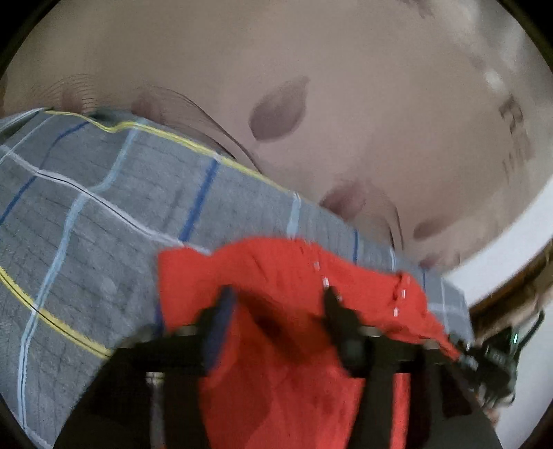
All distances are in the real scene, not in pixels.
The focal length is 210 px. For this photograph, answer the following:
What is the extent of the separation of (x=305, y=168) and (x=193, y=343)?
0.764 ft

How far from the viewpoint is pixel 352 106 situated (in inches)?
7.27

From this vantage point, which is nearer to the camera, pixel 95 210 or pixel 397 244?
pixel 95 210

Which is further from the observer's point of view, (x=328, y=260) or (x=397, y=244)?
(x=397, y=244)

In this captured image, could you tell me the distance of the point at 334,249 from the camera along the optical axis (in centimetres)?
25.3

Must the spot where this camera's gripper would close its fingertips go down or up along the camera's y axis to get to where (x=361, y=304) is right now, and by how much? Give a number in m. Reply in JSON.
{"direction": "down", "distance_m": 0.046}

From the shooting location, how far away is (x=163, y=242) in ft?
0.519

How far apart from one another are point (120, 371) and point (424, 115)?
30.1 cm

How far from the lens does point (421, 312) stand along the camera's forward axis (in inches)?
10.40

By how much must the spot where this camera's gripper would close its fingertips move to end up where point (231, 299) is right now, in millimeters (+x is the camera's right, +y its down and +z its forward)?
(-23, -1, -28)

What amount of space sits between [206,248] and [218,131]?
0.135 m

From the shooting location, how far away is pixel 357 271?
0.241m

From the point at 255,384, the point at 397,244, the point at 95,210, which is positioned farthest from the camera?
the point at 397,244

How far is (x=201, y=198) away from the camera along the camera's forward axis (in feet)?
0.646

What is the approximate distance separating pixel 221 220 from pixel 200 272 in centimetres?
7.2

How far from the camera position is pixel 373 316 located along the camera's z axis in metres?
0.218

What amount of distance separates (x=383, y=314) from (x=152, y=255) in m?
0.258

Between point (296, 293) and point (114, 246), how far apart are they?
15.4 cm

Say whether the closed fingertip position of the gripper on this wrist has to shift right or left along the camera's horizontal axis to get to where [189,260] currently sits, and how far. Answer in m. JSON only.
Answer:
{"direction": "left", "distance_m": 0.060}

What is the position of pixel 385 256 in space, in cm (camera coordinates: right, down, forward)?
(17.5, 3.8, 31.0)

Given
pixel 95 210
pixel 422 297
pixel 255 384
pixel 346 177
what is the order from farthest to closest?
1. pixel 422 297
2. pixel 346 177
3. pixel 95 210
4. pixel 255 384

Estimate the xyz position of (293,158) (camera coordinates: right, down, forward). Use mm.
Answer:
(21, -91, 245)

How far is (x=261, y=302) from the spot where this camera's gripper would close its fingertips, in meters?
0.018

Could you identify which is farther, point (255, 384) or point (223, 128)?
point (223, 128)

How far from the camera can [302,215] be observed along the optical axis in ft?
0.820

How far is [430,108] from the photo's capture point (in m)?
0.155

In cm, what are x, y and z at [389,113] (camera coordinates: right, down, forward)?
(12.0, -12.8, 17.8)
